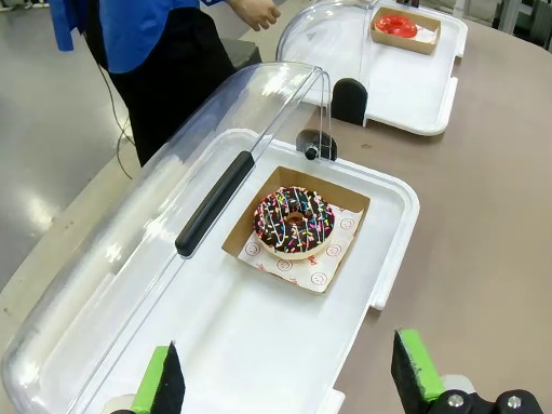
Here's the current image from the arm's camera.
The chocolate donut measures 8.8 cm across.
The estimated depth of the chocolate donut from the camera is 44.7 cm.
